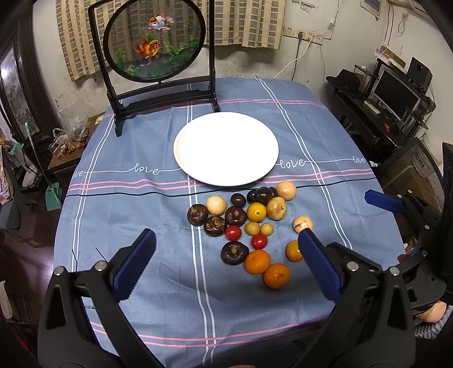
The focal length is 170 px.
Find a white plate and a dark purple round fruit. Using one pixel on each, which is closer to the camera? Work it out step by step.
White plate: pixel (220, 148), depth ≈ 44.3 cm
Dark purple round fruit: pixel (197, 214), depth ≈ 32.2 cm
Compare the depths: 32.2 < 44.3
Closer: dark purple round fruit
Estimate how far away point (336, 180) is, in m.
0.39
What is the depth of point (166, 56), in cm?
39.9
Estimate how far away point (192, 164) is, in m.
0.41
